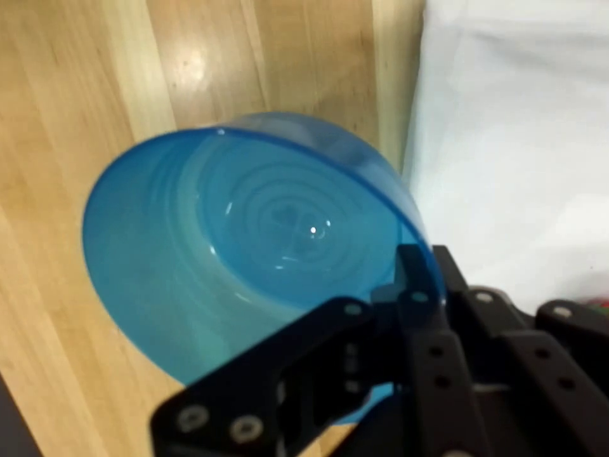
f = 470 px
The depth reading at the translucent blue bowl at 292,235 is 209mm.
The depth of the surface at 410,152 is 222mm.
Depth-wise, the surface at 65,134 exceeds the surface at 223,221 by 64mm.
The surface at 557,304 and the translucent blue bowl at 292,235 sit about 118mm from each other.
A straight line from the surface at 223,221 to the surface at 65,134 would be 127mm long.
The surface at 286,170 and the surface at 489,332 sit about 115mm from each other.
